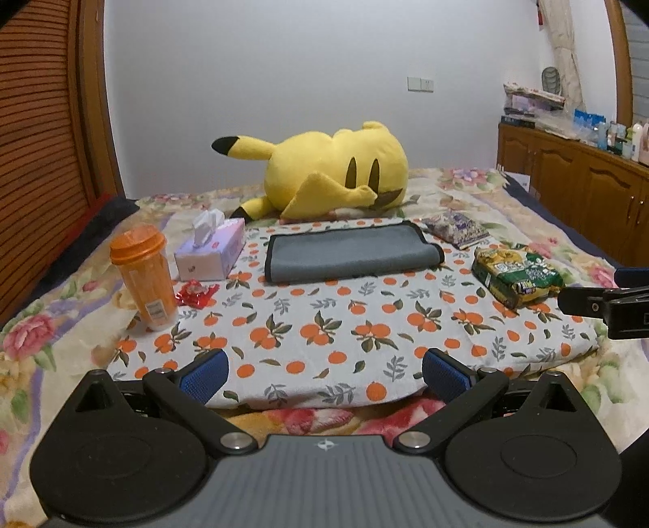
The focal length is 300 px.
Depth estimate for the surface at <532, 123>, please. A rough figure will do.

1.30 metres

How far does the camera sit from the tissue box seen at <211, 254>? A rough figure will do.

0.47 metres

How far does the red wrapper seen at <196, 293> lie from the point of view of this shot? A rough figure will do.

0.44 metres

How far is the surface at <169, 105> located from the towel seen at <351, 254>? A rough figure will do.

1.68 metres

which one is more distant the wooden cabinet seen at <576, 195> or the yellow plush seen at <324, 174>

the wooden cabinet

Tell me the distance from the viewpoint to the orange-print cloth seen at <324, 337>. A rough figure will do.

0.37 metres

